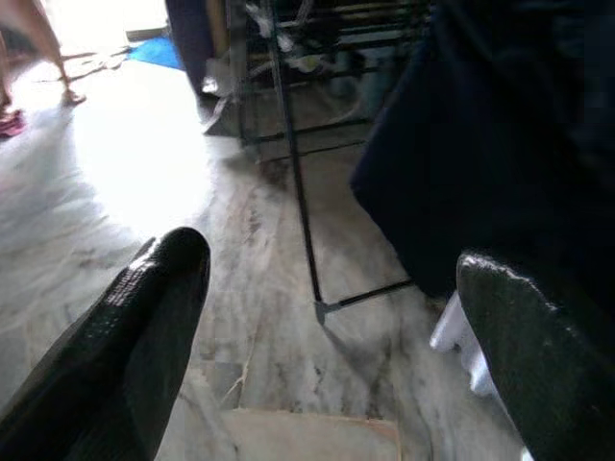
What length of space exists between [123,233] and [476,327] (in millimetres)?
1137

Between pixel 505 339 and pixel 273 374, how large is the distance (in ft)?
2.538

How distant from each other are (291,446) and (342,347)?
22.0 cm

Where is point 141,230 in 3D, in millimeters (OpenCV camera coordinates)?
(-474, -1, 1094)

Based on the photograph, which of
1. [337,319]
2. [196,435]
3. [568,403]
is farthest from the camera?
[337,319]

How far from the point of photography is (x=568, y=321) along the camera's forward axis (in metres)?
0.063

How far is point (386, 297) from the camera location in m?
0.920

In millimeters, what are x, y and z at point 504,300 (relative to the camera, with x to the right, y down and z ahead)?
(41, 15, 80)

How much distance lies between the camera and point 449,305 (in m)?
0.739

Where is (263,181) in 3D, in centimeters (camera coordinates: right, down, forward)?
(-14.6, -15.9, 124.5)

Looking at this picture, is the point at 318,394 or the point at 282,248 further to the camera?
the point at 282,248

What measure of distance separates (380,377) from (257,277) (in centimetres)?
37.7

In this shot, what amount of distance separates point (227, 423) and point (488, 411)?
0.498m

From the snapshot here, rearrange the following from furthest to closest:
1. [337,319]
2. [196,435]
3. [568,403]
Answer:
[337,319], [196,435], [568,403]

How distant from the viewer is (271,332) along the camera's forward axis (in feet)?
2.821

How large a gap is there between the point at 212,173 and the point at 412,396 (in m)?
0.898

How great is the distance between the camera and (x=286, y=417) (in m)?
0.734

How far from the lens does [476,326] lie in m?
0.092

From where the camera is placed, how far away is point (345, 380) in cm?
78.3

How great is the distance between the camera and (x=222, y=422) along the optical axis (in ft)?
2.391

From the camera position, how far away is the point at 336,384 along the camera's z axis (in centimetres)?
77.7

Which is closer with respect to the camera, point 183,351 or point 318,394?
point 183,351

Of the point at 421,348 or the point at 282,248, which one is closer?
the point at 421,348
